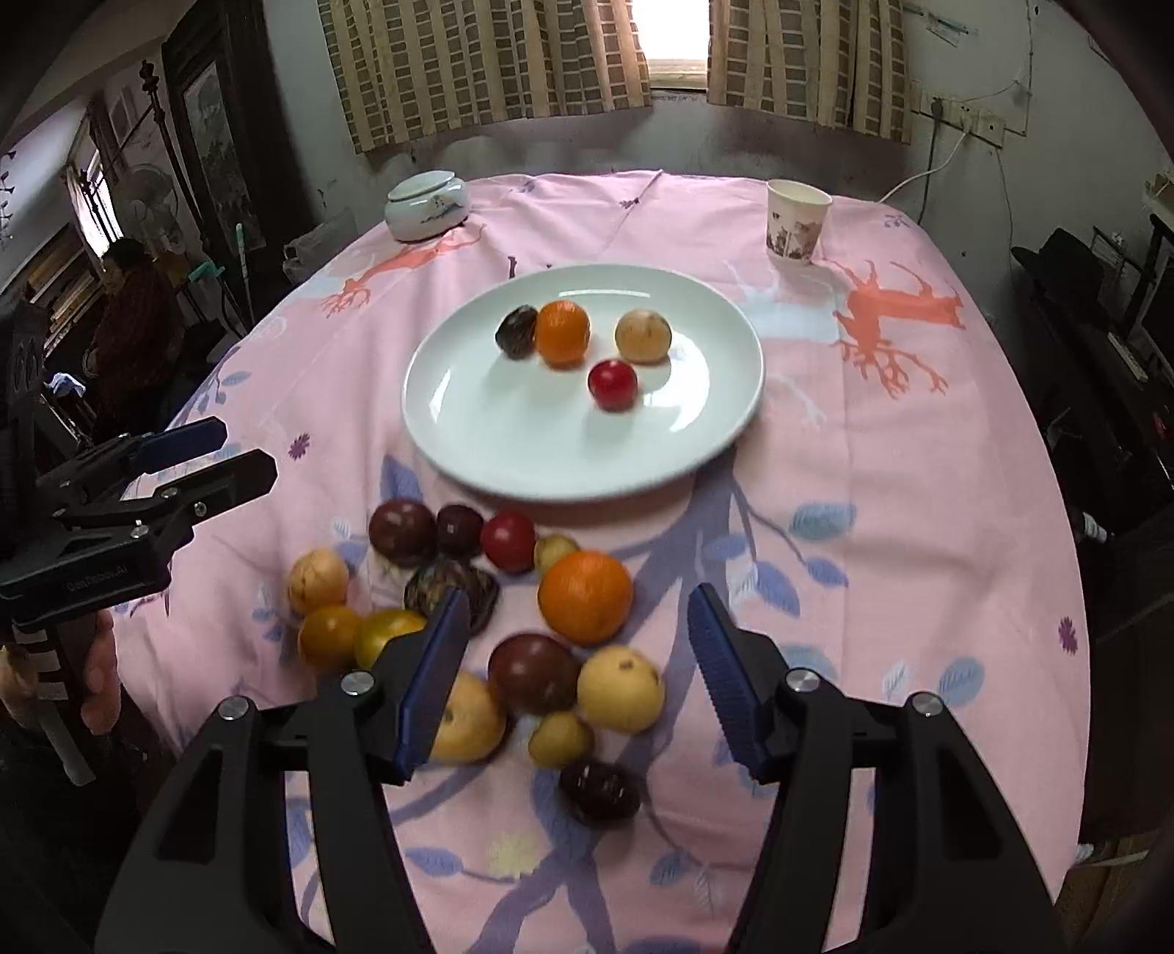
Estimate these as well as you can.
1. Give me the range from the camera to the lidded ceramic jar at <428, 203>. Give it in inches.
The camera is 21 inches from the lidded ceramic jar at <428, 203>.
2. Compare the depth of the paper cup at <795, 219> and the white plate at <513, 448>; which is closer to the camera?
Closer: the white plate
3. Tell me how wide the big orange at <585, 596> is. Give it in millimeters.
About 44 millimeters, judging by the image.
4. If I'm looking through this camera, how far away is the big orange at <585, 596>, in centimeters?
Somewhere near 19 centimeters.
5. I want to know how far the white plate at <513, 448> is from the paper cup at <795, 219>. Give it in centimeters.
It's about 36 centimeters.
